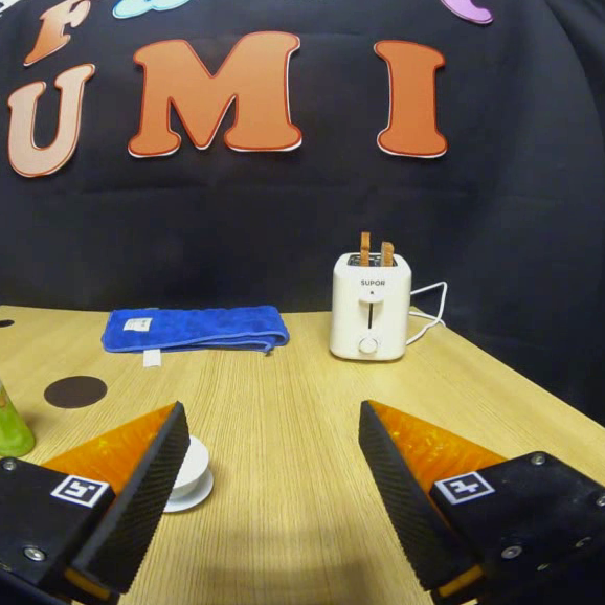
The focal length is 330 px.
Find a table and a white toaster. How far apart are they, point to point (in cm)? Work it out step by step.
Table: pixel (288, 505), depth ≈ 20.5 cm
White toaster: pixel (370, 318), depth ≈ 48.8 cm
Gap in the image plane ≈ 19.0 cm
Depth gap = 48.8 - 20.5 = 28.3 cm
Straight-line distance = √(gap in the image plane² + depth gap²) = √(19.0² + 28.3²) = 34.1 cm
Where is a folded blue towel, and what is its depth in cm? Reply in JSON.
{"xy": [194, 329], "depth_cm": 58.8}
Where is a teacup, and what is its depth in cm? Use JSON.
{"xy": [192, 473], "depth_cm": 19.5}
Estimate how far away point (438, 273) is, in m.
0.711
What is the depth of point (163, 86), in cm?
59.8
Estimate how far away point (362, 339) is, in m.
0.488
